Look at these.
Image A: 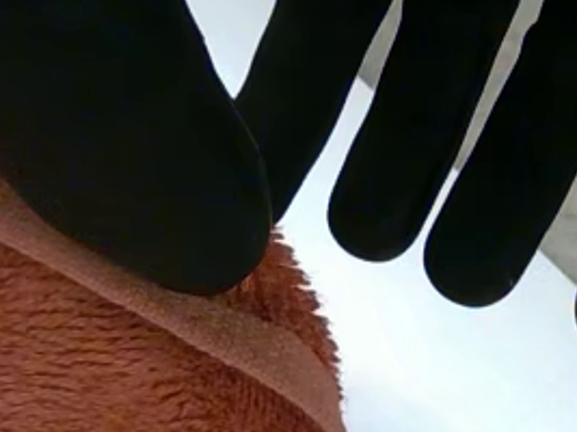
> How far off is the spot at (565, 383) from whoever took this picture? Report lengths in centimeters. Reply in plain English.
Along the camera's viewing axis, the spot at (565, 383) is 45.4 centimeters out.
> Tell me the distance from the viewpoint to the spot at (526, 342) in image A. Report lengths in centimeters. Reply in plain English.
The spot at (526, 342) in image A appears at a camera distance of 46.7 centimeters.
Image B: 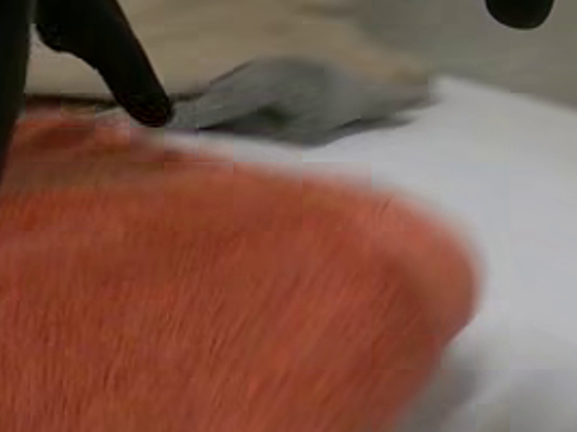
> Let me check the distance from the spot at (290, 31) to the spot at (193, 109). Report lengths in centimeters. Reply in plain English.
The distance separating the spot at (290, 31) and the spot at (193, 109) is roughly 16.3 centimeters.
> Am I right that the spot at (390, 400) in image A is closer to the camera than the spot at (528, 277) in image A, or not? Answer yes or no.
Yes
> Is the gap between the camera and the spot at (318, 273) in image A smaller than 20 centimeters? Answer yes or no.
No
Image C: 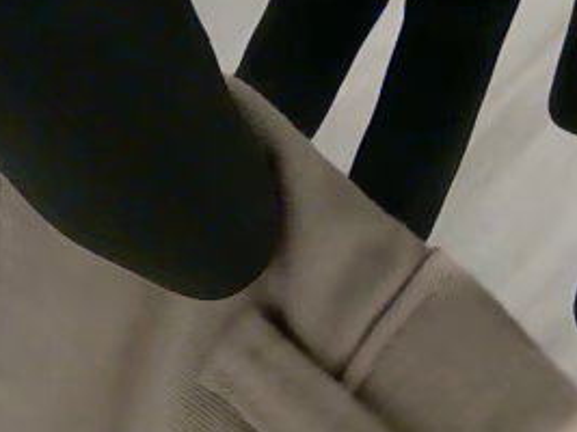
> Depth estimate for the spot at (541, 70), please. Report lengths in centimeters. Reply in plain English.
The spot at (541, 70) lies at roughly 62.3 centimeters from the camera.
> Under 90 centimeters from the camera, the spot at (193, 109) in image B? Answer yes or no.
Yes
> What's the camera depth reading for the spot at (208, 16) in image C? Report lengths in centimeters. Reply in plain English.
The distance between the lens and the spot at (208, 16) in image C is 71.1 centimeters.
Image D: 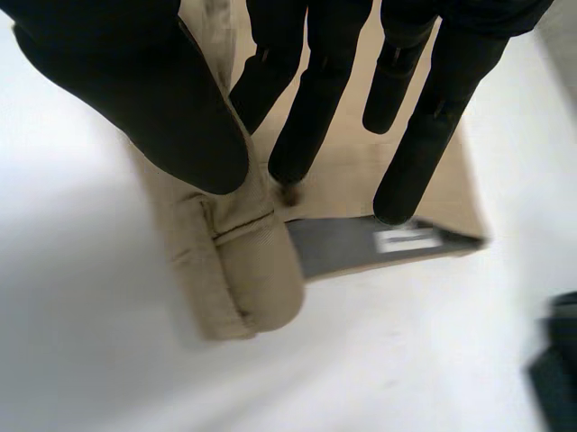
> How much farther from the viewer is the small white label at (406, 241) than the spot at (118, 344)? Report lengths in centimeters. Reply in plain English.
Compared with the spot at (118, 344), the small white label at (406, 241) is farther from the lens by 11.1 centimeters.
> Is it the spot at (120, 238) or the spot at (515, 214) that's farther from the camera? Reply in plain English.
For the spot at (120, 238) versus the spot at (515, 214), the deeper object is the spot at (515, 214).
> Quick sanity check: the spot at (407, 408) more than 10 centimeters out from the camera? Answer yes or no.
Yes
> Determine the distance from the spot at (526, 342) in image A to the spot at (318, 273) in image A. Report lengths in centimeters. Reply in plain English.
The distance from the spot at (526, 342) in image A to the spot at (318, 273) in image A is 14.8 centimeters.
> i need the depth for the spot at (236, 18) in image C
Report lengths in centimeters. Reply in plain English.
The distance from the camera to the spot at (236, 18) in image C is 70.2 centimeters.
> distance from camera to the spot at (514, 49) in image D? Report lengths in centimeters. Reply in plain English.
From where the picture was taken, the spot at (514, 49) in image D is about 55.9 centimeters away.
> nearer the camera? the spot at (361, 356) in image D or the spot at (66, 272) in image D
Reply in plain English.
Checking the spot at (361, 356) in image D against the spot at (66, 272) in image D, the one with less depth is the spot at (66, 272) in image D.
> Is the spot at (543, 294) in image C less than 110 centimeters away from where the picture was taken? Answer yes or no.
Yes
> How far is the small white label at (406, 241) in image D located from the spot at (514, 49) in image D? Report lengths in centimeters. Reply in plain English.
The estimated distance from the spot at (514, 49) in image D to the small white label at (406, 241) in image D is 47.7 centimeters.
